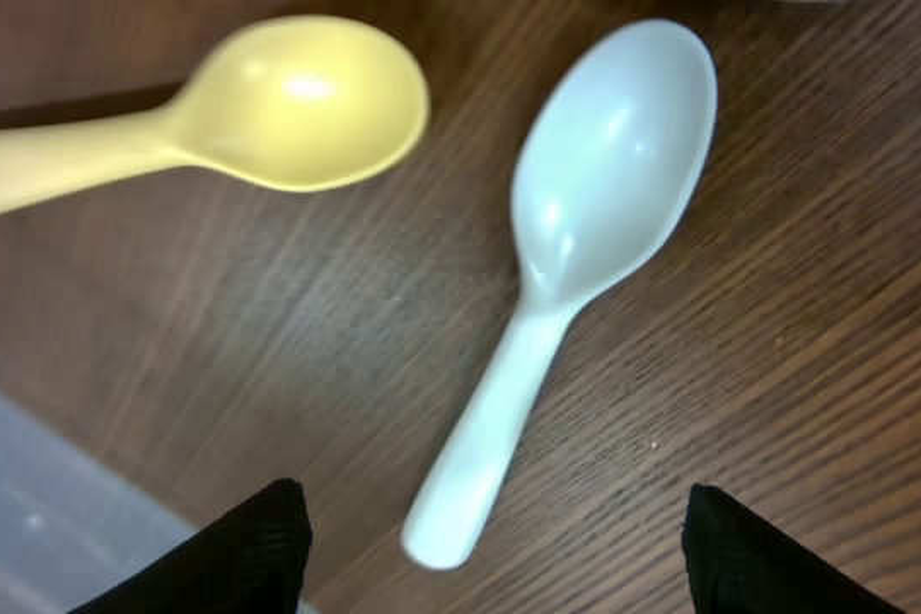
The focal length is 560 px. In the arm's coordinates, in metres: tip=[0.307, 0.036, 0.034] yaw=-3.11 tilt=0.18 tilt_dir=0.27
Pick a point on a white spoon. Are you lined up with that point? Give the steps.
White spoon: at (614, 150)
Where the gripper would land: (525, 371)
Gap right in the image ≈ 0.016 m
Gap up in the image ≈ 0.054 m
Image right, in the arm's axes = (cos(yaw), sin(yaw)) = (cos(-3.11), sin(-3.11)) = (-1.000, -0.032)
Image up, in the arm's axes = (-sin(yaw), cos(yaw)) = (0.032, -1.000)
Move = gap right * image right + gap up * image up = 0.016 * (-1.000, -0.032) + 0.054 * (0.032, -1.000) = (-0.014, -0.055) m
Goal = tip + move = (0.307, 0.036) + (-0.014, -0.055) = (0.293, -0.019) m
Distance to move = sqrt((-0.014)^2 + (-0.055)^2) = 0.057 m
Lined up (within 0.02 m)? 0.057 >= 0.02, so no
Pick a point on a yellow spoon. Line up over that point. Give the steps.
Yellow spoon: at (297, 113)
Where the gripper would land: (525, 371)
Gap right in the image ≈ -0.047 m
Gap up in the image ≈ 0.058 m
Image right, in the arm's axes = (cos(yaw), sin(yaw)) = (cos(-3.11), sin(-3.11)) = (-1.000, -0.032)
Image up, in the arm's axes = (-sin(yaw), cos(yaw)) = (0.032, -1.000)
Move = gap right * image right + gap up * image up = -0.047 * (-1.000, -0.032) + 0.058 * (0.032, -1.000) = (0.049, -0.056) m
Goal = tip + move = (0.307, 0.036) + (0.049, -0.056) = (0.356, -0.020) m
Distance to move = sqrt(0.049^2 + (-0.056)^2) = 0.074 m
Lined up before the move (within 0.02 m)? 0.074 >= 0.02, so no
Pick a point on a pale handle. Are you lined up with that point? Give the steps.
Pale handle: at (456, 497)
Where the gripper would land: (525, 371)
Gap right in the image ≈ -0.018 m
Gap up in the image ≈ -0.043 m
Image right, in the arm's axes = (cos(yaw), sin(yaw)) = (cos(-3.11), sin(-3.11)) = (-1.000, -0.032)
Image up, in the arm's axes = (-sin(yaw), cos(yaw)) = (0.032, -1.000)
Move = gap right * image right + gap up * image up = -0.018 * (-1.000, -0.032) + (-0.043) * (0.032, -1.000) = (0.017, 0.044) m
Goal = tip + move = (0.307, 0.036) + (0.017, 0.044) = (0.324, 0.080) m
Distance to move = sqrt(0.017^2 + 0.044^2) = 0.047 m
Lined up (within 0.02 m)? 0.047 >= 0.02, so no
